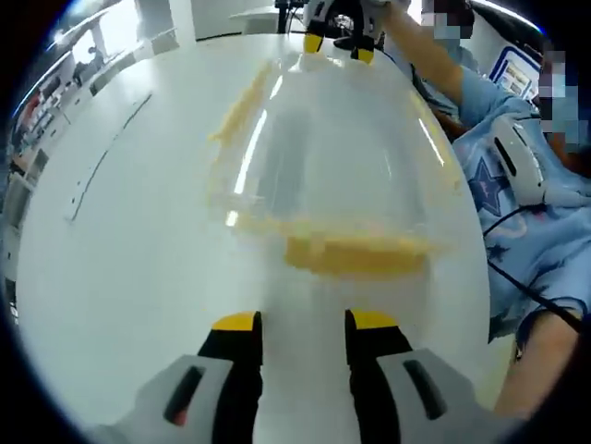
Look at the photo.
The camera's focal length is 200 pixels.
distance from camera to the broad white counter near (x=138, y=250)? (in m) ~0.13 m
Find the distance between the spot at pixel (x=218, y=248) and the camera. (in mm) ~142 mm
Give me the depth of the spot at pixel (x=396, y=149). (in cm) ~21 cm
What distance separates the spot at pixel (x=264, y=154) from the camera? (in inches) ~7 in
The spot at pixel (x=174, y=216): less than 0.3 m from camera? yes
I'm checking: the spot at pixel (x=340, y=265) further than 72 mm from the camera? yes
